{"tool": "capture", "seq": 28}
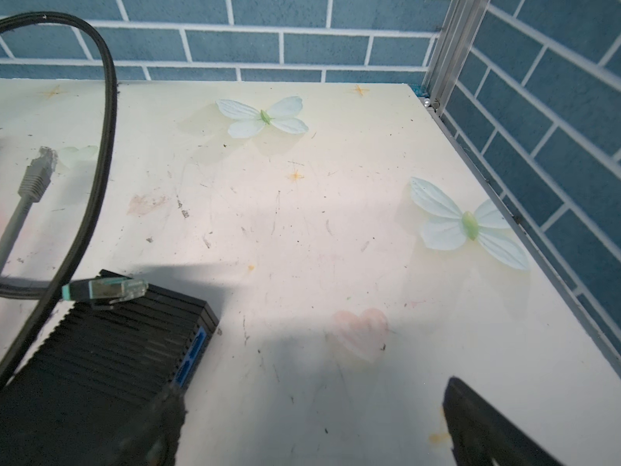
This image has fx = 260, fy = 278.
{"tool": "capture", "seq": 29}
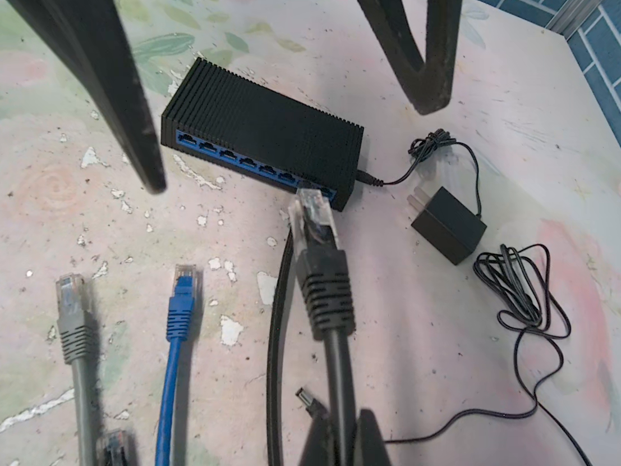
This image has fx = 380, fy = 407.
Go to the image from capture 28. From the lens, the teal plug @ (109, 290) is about 12.1 cm away.
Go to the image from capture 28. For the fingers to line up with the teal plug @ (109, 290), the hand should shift 9.2 cm to the left.
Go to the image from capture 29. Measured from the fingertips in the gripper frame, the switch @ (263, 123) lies 5.3 cm to the left, 1.6 cm up and 21.8 cm forward.
